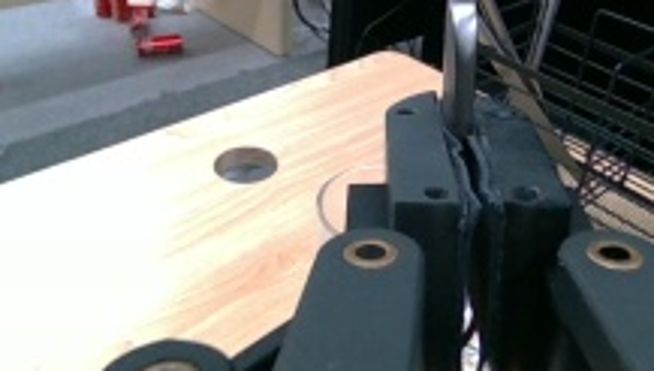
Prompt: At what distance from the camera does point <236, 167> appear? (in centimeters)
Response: The camera is 52.0 centimeters from point <236, 167>.

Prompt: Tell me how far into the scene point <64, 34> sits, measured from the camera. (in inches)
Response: The depth is 86.8 inches.

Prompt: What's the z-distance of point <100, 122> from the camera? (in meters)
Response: The camera is 1.784 meters from point <100, 122>.

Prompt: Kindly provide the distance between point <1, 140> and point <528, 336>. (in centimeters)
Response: About 181.9 centimeters, straight-line.

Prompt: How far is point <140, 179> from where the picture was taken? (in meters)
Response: The depth is 0.505 meters.

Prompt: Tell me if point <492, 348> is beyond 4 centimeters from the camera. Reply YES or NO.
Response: YES

